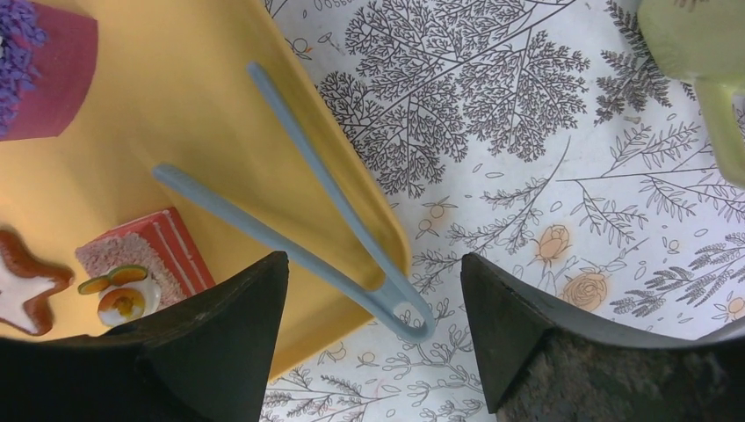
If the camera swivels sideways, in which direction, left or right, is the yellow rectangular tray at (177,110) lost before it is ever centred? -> right
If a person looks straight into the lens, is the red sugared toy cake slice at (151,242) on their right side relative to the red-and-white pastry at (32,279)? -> no
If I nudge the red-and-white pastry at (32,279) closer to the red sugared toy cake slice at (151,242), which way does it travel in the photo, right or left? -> right
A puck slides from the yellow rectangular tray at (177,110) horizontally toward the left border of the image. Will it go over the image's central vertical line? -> no
